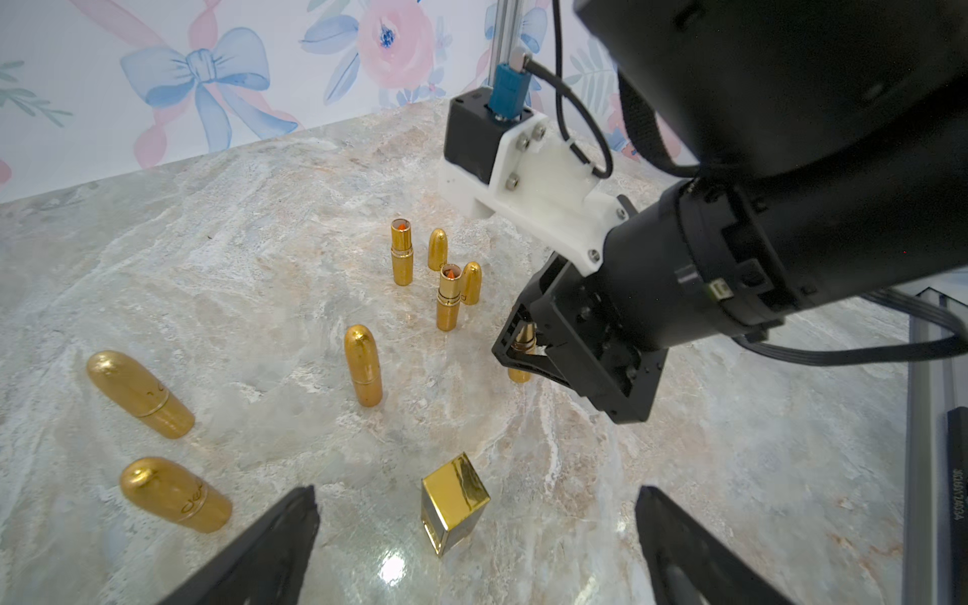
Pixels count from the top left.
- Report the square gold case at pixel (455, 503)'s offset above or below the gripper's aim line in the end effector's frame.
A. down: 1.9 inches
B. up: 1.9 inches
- A
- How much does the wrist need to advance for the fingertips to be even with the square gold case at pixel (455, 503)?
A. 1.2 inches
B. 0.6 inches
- A
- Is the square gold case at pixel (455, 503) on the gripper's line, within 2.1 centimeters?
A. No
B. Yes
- A
